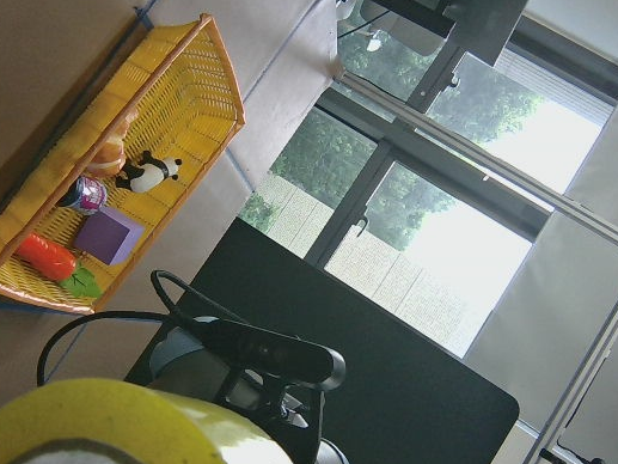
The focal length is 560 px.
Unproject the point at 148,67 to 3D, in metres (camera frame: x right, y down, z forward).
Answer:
(-0.185, -0.190, 0.647)

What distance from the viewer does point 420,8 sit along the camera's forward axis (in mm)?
1231

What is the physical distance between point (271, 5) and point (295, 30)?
0.162 meters

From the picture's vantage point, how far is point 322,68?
4.542 ft

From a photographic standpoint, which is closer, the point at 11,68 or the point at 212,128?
the point at 11,68

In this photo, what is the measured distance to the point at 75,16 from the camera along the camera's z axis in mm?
567

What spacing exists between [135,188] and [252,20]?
0.346 m

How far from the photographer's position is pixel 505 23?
3.951 ft

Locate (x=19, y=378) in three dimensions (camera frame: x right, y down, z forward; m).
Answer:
(-0.468, 0.237, 0.894)

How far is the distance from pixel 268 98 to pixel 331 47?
0.285 metres

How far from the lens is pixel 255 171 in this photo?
136.8 centimetres

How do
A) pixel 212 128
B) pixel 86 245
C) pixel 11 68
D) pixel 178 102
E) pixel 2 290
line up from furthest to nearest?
pixel 212 128
pixel 178 102
pixel 86 245
pixel 2 290
pixel 11 68

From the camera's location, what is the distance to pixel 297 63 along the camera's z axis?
1208mm

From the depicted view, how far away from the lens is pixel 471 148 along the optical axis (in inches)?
56.94

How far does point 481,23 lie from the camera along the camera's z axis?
125.9 cm

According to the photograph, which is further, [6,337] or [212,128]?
[212,128]

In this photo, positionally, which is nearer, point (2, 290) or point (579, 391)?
point (2, 290)

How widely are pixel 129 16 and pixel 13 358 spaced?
54.1 cm

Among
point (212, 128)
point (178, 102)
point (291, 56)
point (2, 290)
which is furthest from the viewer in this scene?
point (291, 56)

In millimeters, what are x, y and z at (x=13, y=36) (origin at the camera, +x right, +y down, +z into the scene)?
(-273, -181, 514)

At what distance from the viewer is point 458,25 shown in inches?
52.40

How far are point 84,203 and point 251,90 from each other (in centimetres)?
49.5

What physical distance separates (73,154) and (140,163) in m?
0.195
